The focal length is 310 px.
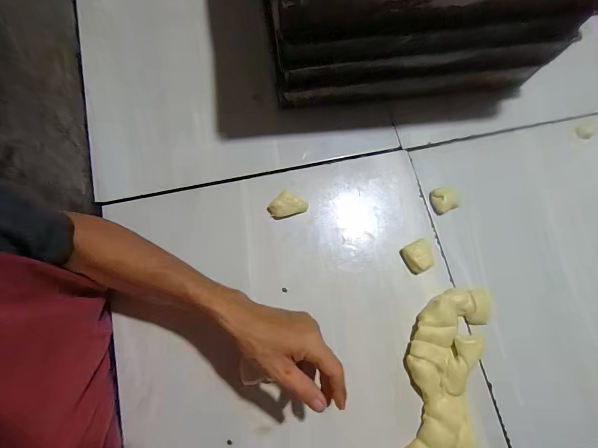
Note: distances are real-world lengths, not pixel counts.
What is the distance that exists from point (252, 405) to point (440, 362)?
0.870ft

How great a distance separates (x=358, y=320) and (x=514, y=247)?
0.439 metres

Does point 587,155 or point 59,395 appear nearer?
point 59,395

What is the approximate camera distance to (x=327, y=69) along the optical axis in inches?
17.63

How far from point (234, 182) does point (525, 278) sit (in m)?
0.631

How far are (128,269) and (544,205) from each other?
739 millimetres

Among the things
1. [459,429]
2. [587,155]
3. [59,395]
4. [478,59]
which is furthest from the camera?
[587,155]

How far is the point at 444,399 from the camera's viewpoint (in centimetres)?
42.0

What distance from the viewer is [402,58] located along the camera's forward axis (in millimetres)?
449

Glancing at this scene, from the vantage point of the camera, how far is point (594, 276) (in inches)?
23.40

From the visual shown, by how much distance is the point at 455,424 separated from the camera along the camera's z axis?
41.3 cm

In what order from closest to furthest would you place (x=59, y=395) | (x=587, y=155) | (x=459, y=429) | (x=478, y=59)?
(x=59, y=395) < (x=459, y=429) < (x=478, y=59) < (x=587, y=155)

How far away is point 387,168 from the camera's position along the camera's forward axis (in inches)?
20.45

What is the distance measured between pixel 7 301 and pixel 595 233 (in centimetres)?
87.9

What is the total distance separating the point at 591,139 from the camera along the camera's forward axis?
0.549 m

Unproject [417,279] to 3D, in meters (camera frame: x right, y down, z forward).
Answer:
(0.179, 0.084, 0.464)

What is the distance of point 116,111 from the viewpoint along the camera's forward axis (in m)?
0.536

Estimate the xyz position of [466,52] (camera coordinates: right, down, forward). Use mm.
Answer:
(250, -257, 462)

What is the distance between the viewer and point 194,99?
0.511 metres

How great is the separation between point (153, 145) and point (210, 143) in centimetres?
11.0

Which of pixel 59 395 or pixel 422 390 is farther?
pixel 422 390

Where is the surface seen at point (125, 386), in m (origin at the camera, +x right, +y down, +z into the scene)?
(-0.225, 0.212, 0.402)

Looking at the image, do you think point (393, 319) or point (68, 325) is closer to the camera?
point (68, 325)
